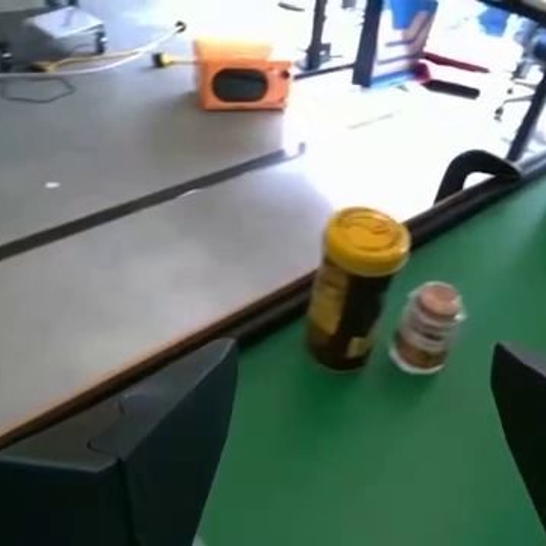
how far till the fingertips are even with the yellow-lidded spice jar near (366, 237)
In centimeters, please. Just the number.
17.0
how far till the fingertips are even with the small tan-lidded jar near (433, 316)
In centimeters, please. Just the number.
19.1
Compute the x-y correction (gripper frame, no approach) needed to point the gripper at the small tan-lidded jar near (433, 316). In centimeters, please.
6.0 to the right, 7.5 down
